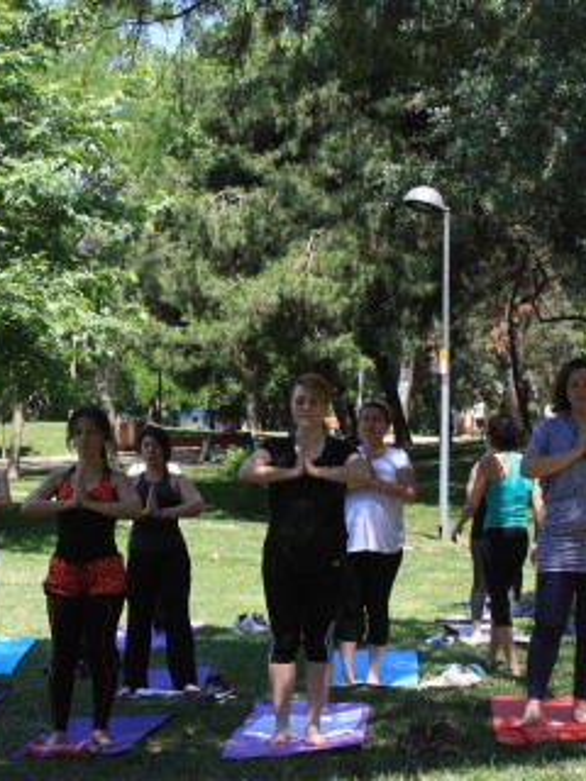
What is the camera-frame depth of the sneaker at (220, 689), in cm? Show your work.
Opposite edges: (200, 691), (236, 691)
Real size across the view ≈ 21.7 cm
Size in the image = 236 - 200 = 36 px
Focal length ≈ 1250 px
Depth = focal length · real size / size in the image = 1250 · 21.7 / 36 = 753.5 cm
